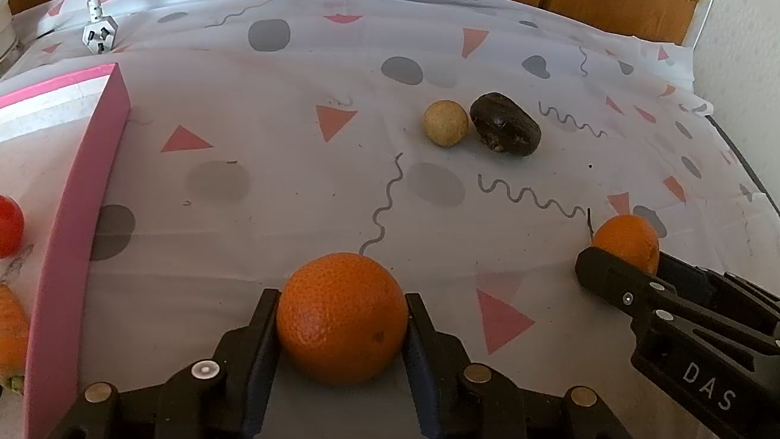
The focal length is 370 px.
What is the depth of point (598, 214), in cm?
17.1
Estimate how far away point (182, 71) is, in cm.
21.3
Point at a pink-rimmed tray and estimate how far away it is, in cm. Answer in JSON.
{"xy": [43, 143], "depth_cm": 16.0}
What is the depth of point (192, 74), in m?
0.212
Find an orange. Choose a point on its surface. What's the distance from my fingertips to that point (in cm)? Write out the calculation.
Where the fingertips would meet: at (337, 300), depth ≈ 13.1 cm
Orange: at (340, 313), depth ≈ 9.1 cm
Ahead = object depth − fingertip depth = 9.1 − 13.1 = -4.0 cm
Right of the fingertips ≈ 0.1 cm
Down from the fingertips ≈ -0.7 cm
Total distance = √(ahead² + right² + down²) = √((-4.0)² + 0.1² + (-0.7)²) = 4.1 cm
